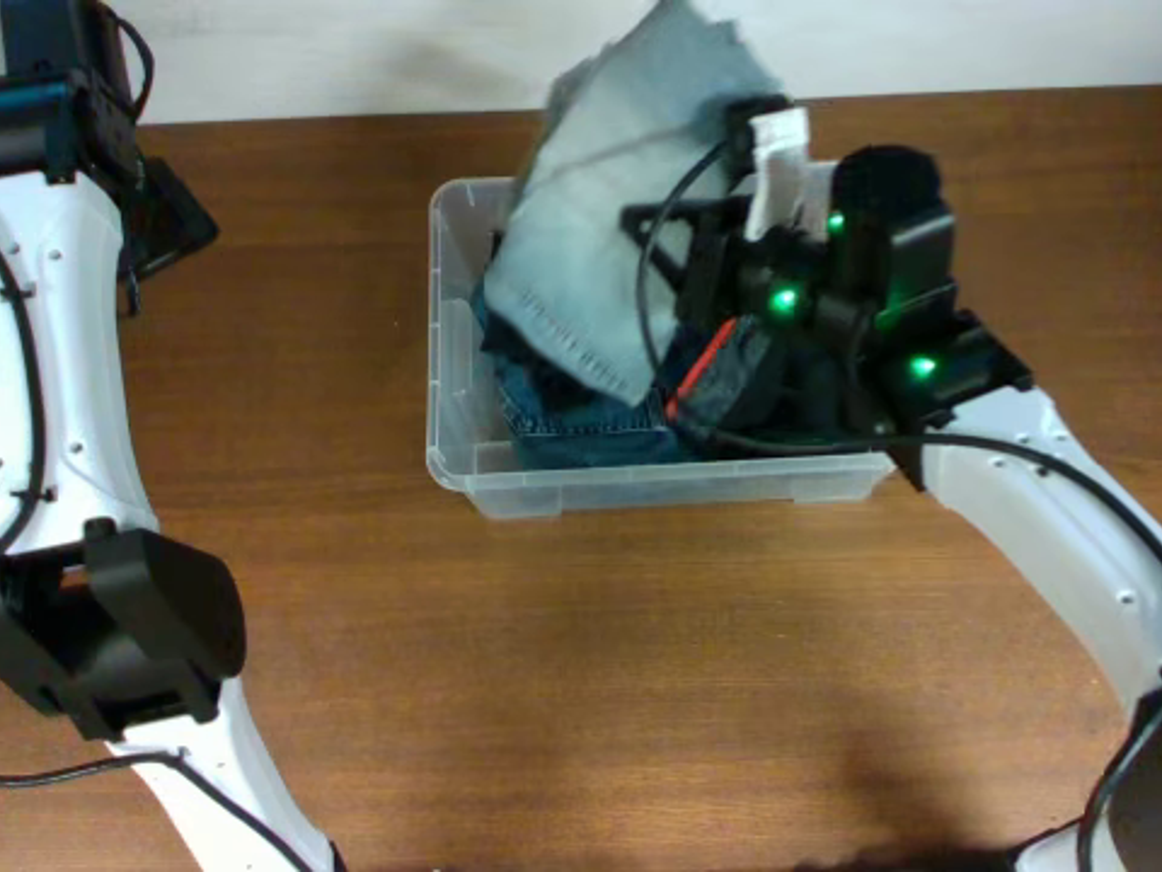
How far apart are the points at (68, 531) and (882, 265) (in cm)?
40.6
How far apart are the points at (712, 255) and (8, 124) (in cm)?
36.3
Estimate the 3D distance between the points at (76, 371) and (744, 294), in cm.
36.4
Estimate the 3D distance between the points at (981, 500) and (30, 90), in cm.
49.8
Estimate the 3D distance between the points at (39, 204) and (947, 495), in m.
0.46
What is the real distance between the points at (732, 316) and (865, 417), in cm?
12.7
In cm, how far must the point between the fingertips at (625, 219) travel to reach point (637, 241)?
1.9
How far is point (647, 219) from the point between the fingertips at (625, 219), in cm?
2.3
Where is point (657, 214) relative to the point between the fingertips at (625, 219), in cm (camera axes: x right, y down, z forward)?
2.0, 0.2, -2.5
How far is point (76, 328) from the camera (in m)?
0.50
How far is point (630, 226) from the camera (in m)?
0.72
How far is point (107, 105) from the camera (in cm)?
55.4
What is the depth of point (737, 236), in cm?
64.7
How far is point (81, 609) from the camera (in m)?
0.53
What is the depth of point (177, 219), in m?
0.71
